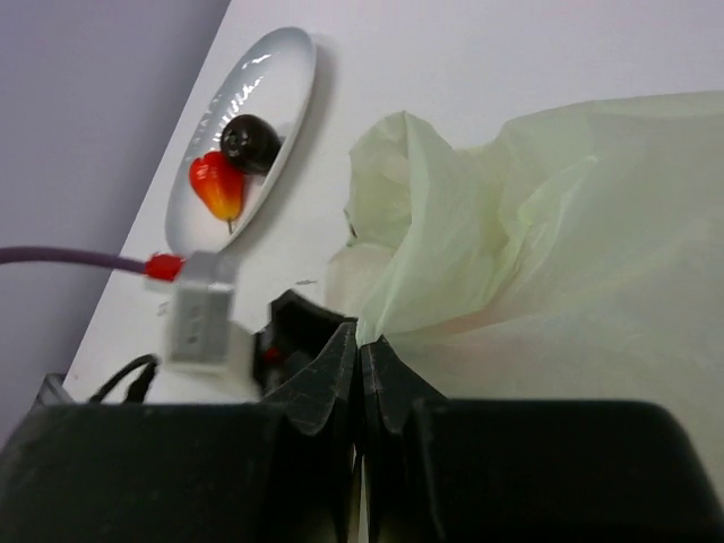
**Question:** Measured from the camera, is the surface at x=82, y=221 farther than the surface at x=707, y=102?
A: No
B: Yes
**Answer:** B

**Question:** Measured from the camera, is the surface at x=632, y=393 farther than the surface at x=209, y=190?
A: No
B: Yes
**Answer:** A

**Question:** Measured from the camera, is the surface at x=137, y=98 farther than the surface at x=463, y=33?
A: Yes
B: No
**Answer:** A

**Question:** Report the depth value at the surface at x=536, y=381.
A: 28.6 cm
B: 45.6 cm
**Answer:** A

**Question:** How much is the distance from the surface at x=632, y=393 to the surface at x=463, y=33?
A: 143.6 cm
B: 34.7 cm
C: 89.5 cm
D: 55.8 cm
**Answer:** B

